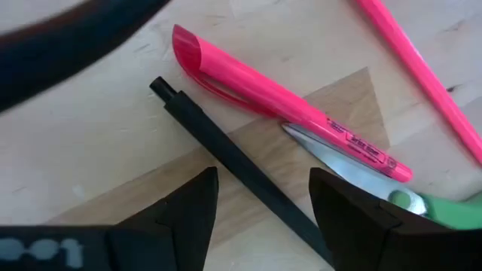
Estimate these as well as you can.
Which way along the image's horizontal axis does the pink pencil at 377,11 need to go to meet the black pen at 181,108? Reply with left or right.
left
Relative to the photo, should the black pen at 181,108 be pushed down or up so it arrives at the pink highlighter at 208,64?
up
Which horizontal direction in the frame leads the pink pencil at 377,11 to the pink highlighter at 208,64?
left
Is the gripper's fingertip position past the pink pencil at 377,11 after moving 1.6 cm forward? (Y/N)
N
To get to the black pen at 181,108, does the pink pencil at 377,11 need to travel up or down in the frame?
down
